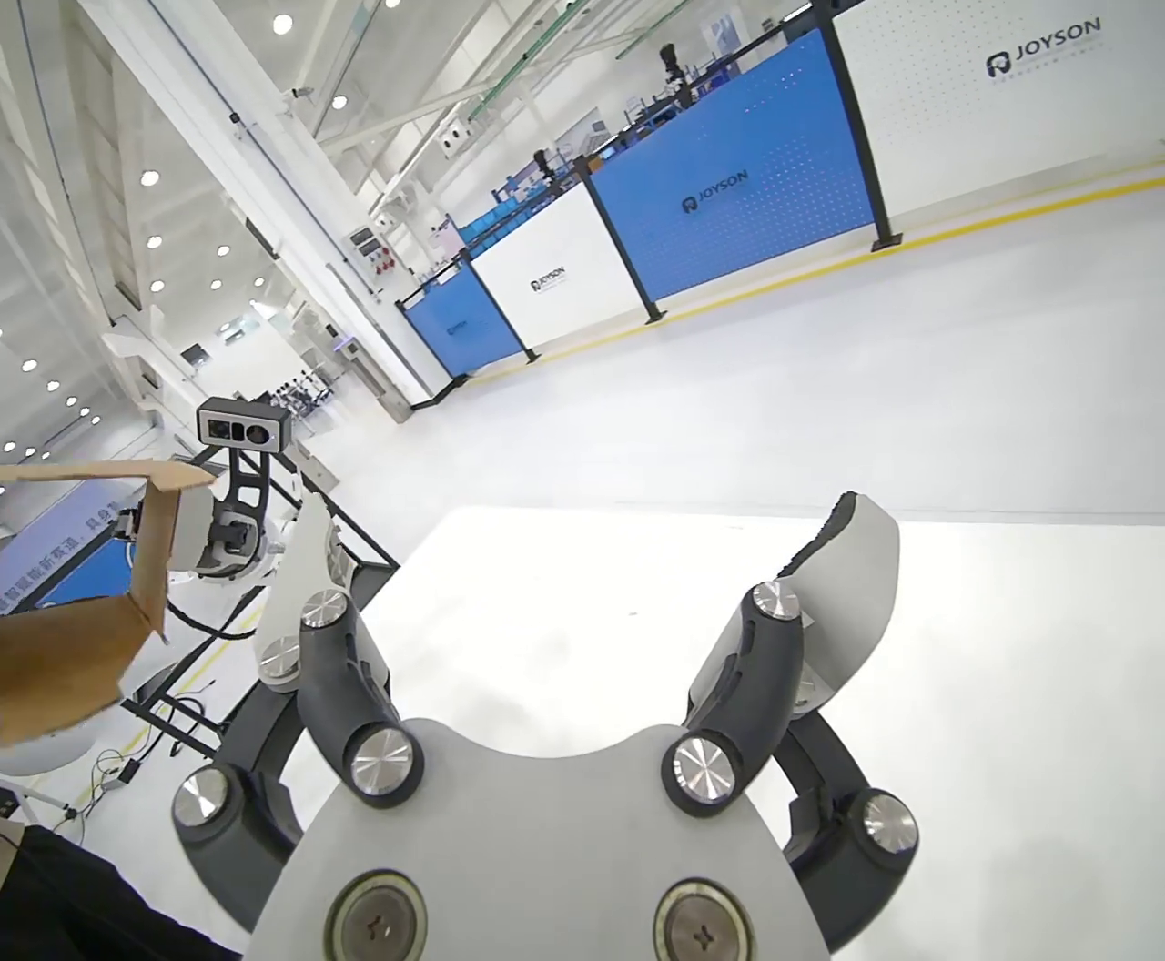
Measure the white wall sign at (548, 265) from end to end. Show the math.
Actual size ≈ 77.6 cm
Edges: (527, 222), (580, 328)
Size in pixels = √((580 − 527)² + (328 − 222)²) = 119 px
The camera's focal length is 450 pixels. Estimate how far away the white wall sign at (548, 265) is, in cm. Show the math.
Distance from the camera = focal length × actual size ÷ size in pixels = 450 × 77.6 ÷ 119 = 293.4 cm
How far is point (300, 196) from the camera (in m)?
3.081
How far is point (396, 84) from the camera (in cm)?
442.3
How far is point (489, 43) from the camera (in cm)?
424.5
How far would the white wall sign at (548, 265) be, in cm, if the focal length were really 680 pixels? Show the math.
Distance from the camera = focal length × actual size ÷ size in pixels = 680 × 77.6 ÷ 119 = 443.4 cm
